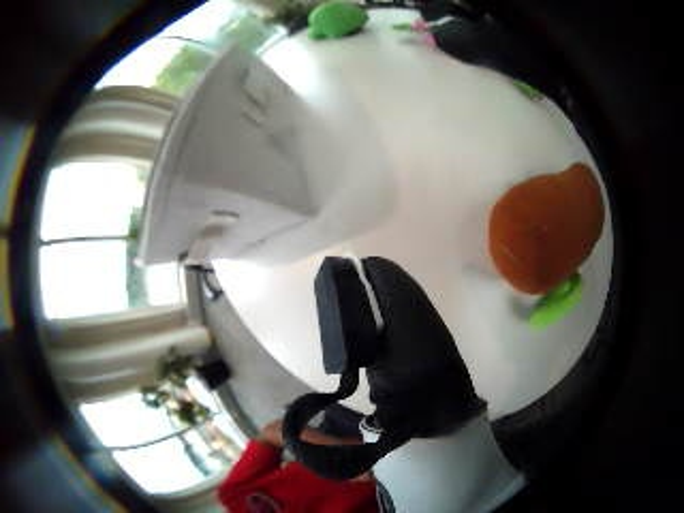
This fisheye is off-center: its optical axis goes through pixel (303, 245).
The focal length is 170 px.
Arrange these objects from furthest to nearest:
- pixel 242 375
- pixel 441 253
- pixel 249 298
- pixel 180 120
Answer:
pixel 242 375, pixel 249 298, pixel 441 253, pixel 180 120

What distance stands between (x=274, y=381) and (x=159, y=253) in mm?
1392

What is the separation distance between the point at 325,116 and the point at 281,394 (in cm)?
158.8

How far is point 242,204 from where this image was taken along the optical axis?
11.8cm

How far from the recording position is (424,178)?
12.1 centimetres

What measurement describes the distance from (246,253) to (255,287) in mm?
54

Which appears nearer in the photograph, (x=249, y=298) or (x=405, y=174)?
(x=405, y=174)

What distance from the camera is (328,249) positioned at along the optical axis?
0.17 metres

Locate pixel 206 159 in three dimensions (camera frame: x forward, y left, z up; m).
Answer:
(0.085, 0.061, 0.054)

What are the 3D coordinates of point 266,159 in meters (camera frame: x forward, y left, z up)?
(0.136, 0.034, 0.078)

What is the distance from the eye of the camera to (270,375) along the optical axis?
42.03 inches

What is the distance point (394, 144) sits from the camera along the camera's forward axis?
134mm

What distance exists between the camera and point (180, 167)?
7.1 centimetres

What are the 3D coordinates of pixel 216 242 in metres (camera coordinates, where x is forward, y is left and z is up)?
(0.168, 0.095, 0.004)

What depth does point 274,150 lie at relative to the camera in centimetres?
14.9

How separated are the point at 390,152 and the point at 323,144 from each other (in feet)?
0.26

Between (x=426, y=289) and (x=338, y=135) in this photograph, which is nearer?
(x=426, y=289)

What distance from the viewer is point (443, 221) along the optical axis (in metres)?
0.11

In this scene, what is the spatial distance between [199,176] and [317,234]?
0.13m

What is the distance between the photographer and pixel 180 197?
0.08 metres

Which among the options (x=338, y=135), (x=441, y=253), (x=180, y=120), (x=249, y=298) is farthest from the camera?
(x=249, y=298)

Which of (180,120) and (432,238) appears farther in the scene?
(432,238)

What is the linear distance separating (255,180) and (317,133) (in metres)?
0.13
